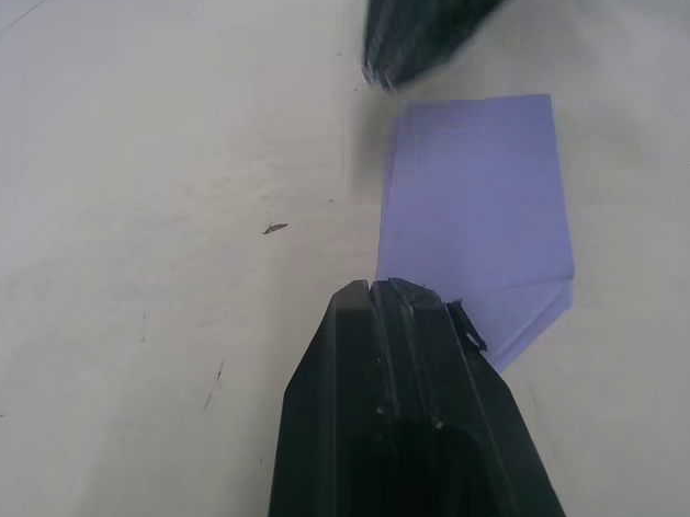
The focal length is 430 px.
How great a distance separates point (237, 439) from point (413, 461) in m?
0.05

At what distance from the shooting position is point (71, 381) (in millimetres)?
107

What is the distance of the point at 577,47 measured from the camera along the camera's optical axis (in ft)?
0.49

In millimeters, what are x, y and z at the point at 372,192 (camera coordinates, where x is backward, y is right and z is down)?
(-123, 8, -19)

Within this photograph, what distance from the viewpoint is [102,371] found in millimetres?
107

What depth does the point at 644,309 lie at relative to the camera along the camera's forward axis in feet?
0.32

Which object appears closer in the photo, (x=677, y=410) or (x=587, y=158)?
(x=677, y=410)

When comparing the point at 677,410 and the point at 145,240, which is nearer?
the point at 677,410

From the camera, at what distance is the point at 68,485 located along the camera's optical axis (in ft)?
0.30

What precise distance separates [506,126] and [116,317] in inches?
4.81

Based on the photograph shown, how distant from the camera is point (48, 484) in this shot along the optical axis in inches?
3.62

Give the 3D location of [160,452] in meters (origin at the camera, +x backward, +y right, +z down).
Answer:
(-0.093, -0.040, 0.042)

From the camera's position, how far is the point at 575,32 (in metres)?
0.15

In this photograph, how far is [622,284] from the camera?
0.328 ft

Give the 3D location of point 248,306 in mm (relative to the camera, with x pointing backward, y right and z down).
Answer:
(-111, -25, 12)

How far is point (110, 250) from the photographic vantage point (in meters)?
0.13

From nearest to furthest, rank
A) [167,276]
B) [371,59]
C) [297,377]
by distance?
[297,377], [371,59], [167,276]

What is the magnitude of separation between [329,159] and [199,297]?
58 mm

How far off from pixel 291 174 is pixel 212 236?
0.101 ft

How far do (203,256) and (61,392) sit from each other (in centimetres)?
4.8

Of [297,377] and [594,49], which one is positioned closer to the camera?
[297,377]

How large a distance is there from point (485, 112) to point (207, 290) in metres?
0.10

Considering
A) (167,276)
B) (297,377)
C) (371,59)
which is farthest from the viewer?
(167,276)
